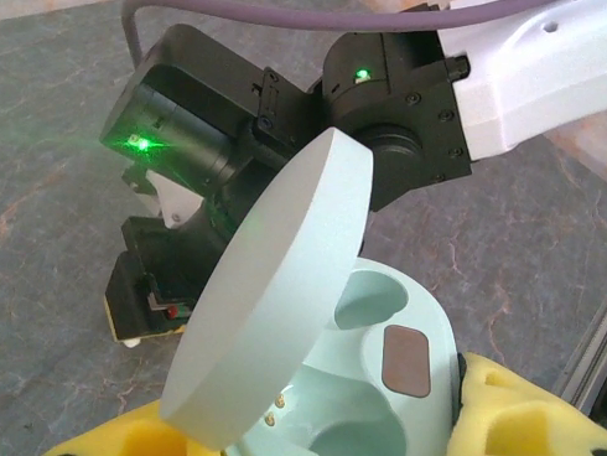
> Need depth of the surface at [200, 105] from the camera.
Depth: 22.1 cm.
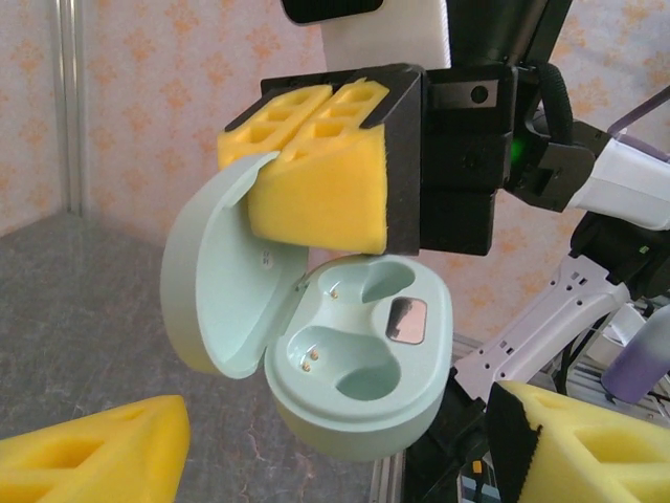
> Need depth of the surface at [159, 67] from the camera.
Depth: 70.5 cm.
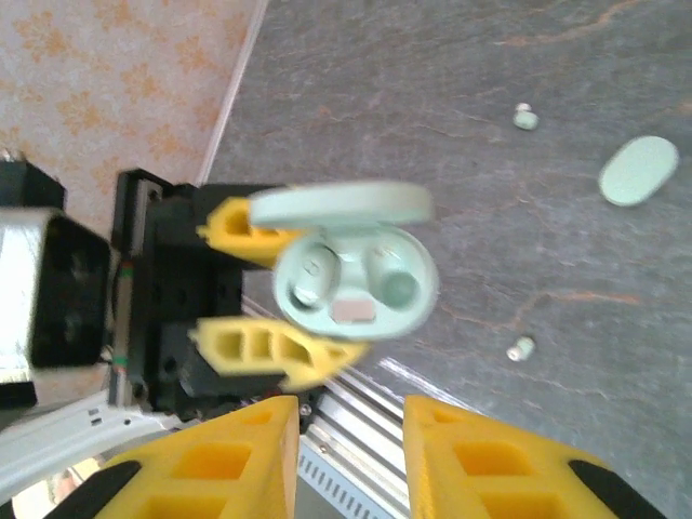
> Need depth of the surface at [503, 298] from the camera.
Depth: 41.2 cm.
